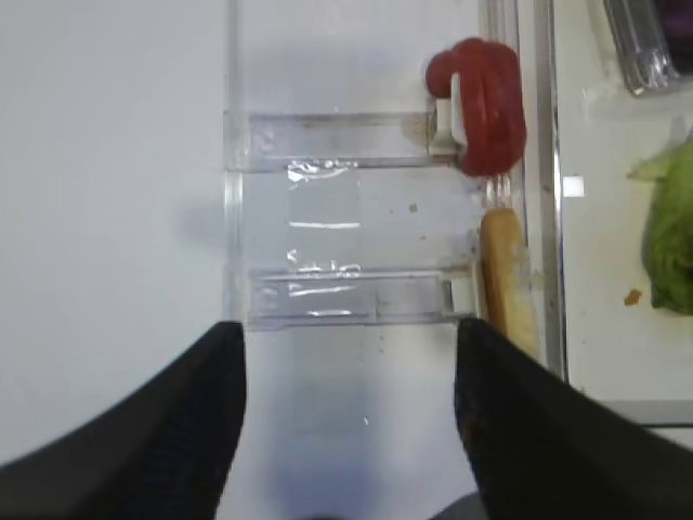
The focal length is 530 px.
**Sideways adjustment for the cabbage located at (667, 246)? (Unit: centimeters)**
Right: 18.6 centimeters.

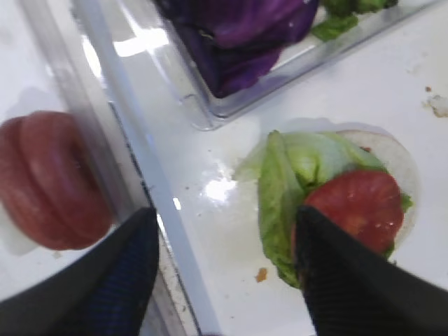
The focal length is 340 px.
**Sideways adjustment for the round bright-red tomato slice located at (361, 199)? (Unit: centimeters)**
Right: 8.0 centimeters.

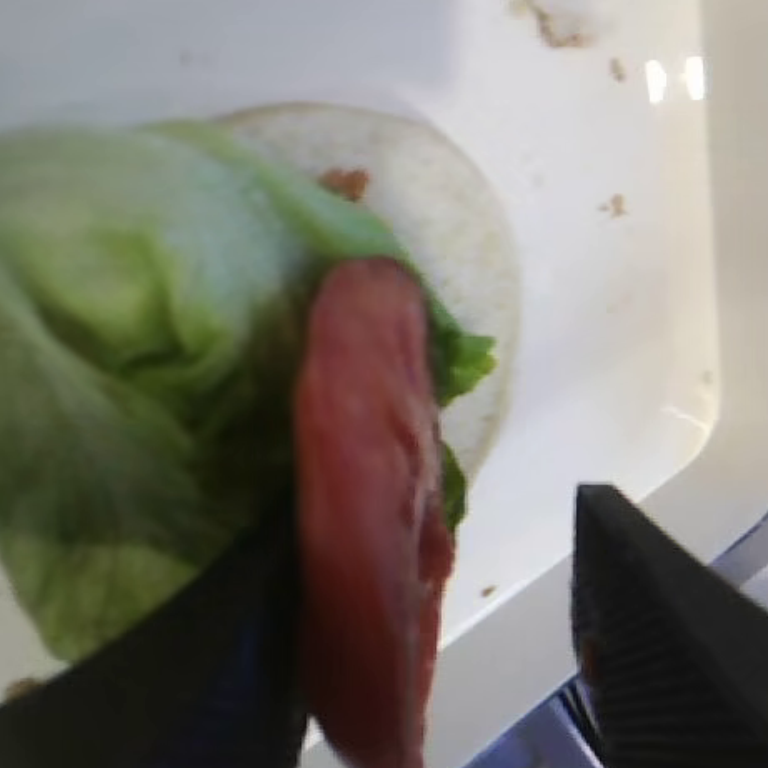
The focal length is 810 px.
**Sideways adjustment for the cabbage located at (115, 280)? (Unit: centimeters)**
Left: 4.4 centimeters.

